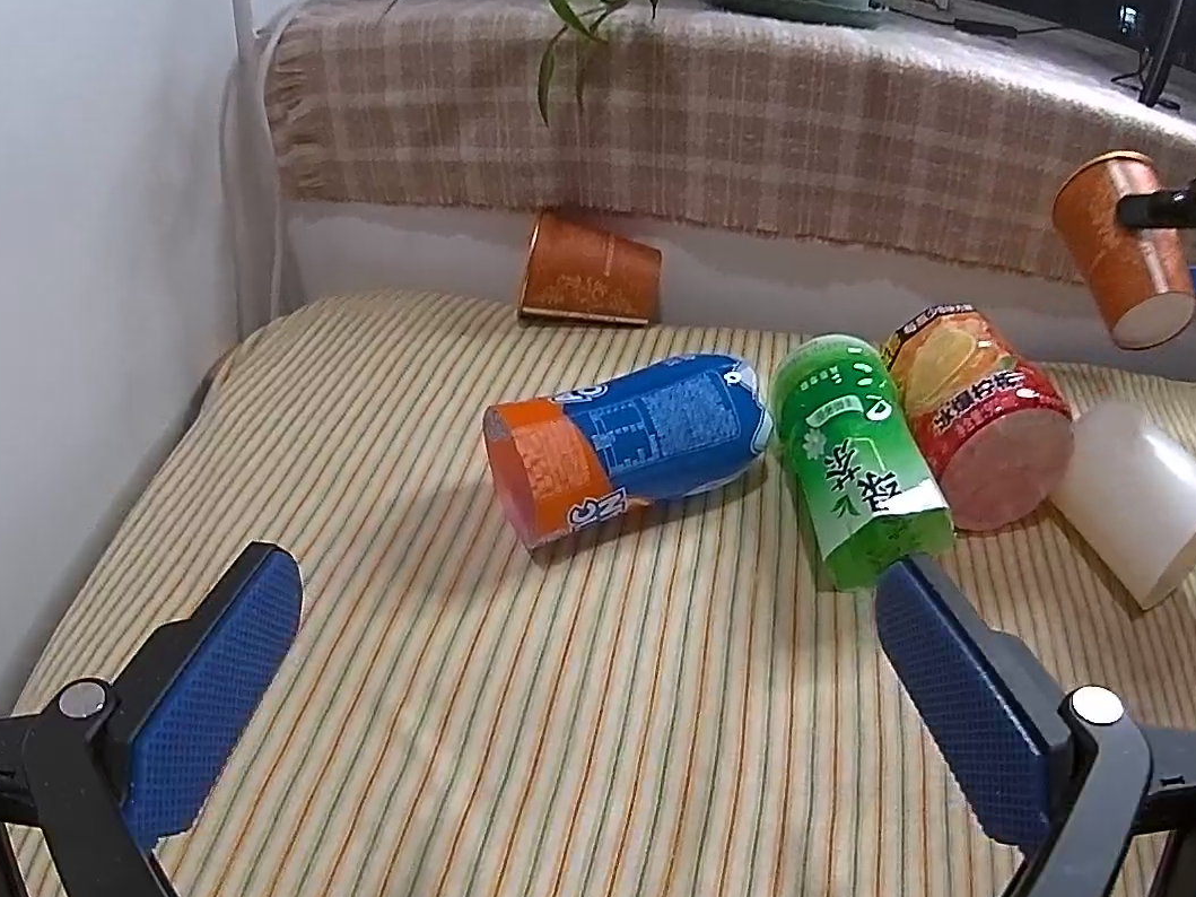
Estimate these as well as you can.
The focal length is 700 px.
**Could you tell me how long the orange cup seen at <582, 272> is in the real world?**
85 mm

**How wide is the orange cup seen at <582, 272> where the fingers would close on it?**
57 mm

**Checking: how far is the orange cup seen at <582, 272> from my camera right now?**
424 mm

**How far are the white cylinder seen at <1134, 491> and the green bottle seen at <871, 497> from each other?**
146 mm

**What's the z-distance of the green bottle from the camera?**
255 mm

